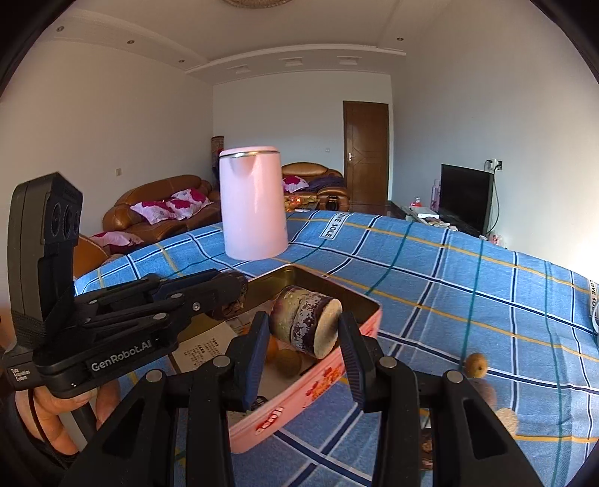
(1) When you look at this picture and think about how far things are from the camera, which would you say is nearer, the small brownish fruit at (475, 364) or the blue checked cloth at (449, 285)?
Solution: Going with the small brownish fruit.
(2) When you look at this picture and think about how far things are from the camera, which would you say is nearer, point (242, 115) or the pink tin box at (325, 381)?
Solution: Going with the pink tin box at (325, 381).
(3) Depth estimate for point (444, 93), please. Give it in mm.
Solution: 1575 mm or so.
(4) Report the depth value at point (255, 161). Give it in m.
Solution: That's 0.373 m.
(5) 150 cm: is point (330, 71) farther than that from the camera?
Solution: Yes
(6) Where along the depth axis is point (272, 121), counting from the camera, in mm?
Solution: 3718 mm or so.
